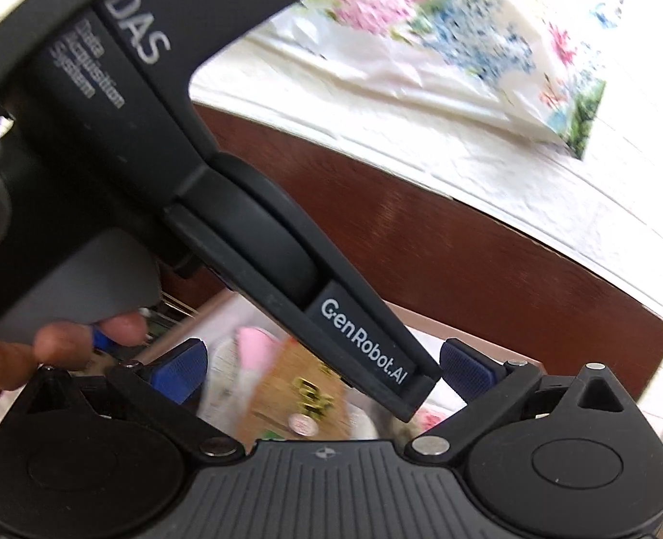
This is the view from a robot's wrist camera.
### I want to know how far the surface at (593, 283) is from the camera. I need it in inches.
14.2 in or so.

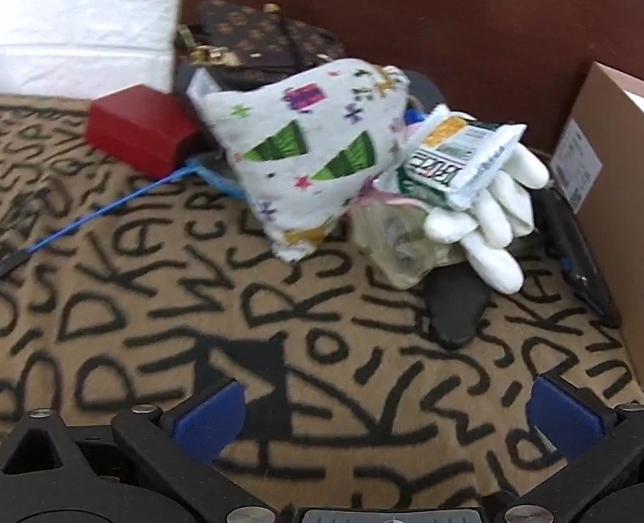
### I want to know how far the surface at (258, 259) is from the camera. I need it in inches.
10.7 in or so.

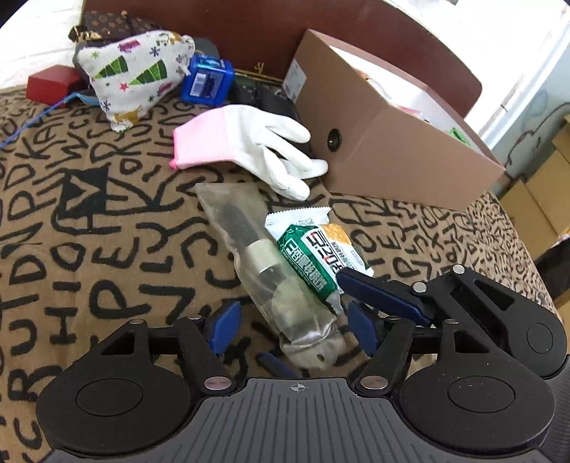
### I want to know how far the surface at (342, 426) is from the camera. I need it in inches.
1.8 in or so.

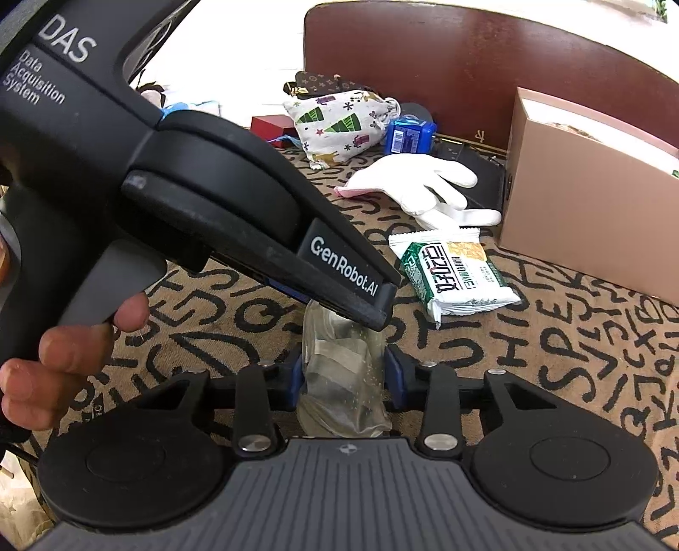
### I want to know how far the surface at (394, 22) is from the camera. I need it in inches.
15.1 in or so.

